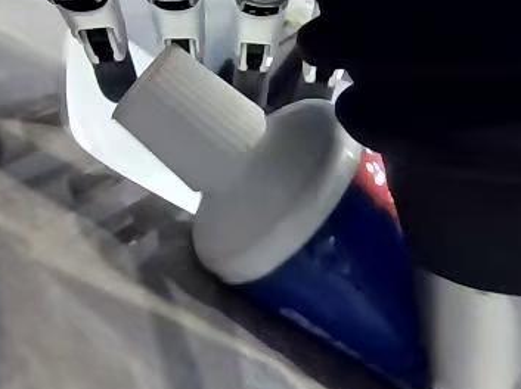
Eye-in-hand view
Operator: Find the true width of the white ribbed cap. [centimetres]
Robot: ~2.8 centimeters
